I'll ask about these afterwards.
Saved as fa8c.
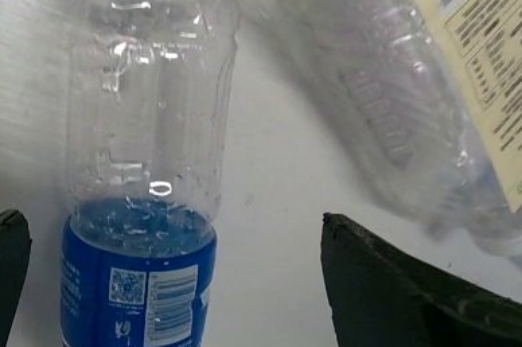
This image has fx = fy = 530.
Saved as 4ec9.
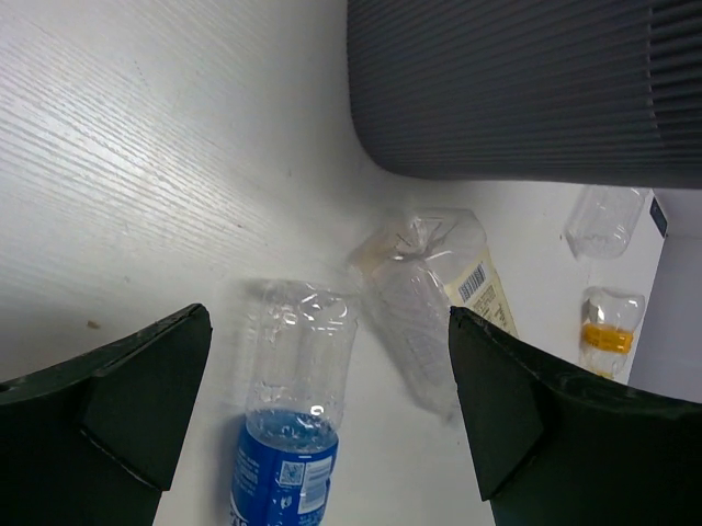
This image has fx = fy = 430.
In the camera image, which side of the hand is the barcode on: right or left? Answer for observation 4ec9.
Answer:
Right.
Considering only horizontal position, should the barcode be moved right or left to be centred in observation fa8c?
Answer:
Right.
